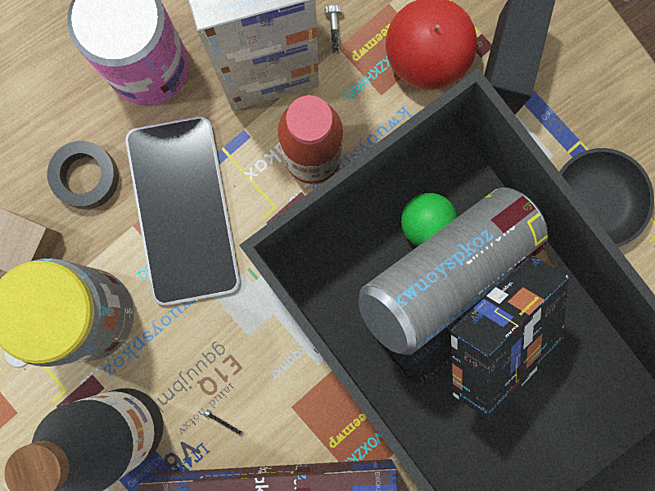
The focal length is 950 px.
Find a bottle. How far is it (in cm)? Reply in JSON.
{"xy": [310, 139], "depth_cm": 61.5}
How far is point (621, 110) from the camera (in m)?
0.756
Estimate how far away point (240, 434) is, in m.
0.730
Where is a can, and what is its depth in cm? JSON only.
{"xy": [452, 270], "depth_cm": 60.0}
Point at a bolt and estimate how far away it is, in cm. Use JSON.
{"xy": [334, 27], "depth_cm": 75.1}
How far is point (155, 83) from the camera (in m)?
0.701
